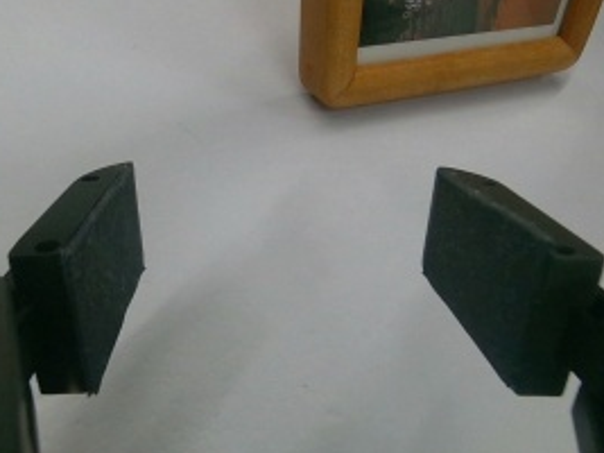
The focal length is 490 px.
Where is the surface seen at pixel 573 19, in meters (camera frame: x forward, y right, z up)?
(0.204, 0.107, 0.083)

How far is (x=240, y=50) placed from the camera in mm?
192

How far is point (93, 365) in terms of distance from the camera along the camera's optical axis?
7.7 centimetres

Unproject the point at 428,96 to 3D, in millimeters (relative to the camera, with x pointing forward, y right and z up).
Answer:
(199, 50, 52)

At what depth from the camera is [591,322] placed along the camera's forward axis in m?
0.077

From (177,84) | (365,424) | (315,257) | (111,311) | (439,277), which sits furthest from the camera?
(177,84)

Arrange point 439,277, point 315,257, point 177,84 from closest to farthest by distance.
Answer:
point 439,277, point 315,257, point 177,84

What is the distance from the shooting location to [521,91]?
0.216 m

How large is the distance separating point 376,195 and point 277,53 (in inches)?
2.90

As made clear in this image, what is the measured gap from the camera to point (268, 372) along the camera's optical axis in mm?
130

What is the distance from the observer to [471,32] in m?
0.189

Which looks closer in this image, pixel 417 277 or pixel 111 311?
pixel 111 311

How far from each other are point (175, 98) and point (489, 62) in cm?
12.1

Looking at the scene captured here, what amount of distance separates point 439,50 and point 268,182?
8.4 cm

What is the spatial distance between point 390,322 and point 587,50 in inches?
7.03

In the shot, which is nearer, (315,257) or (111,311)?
(111,311)

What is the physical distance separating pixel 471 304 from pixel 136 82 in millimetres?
135

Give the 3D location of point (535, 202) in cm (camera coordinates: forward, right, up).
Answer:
(18.4, 8.3, 0.9)

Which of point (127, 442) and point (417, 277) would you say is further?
point (417, 277)

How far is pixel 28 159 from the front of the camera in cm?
14.5

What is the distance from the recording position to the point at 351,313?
0.474ft

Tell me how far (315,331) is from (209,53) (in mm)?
115

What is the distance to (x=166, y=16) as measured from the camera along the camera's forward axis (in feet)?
0.631
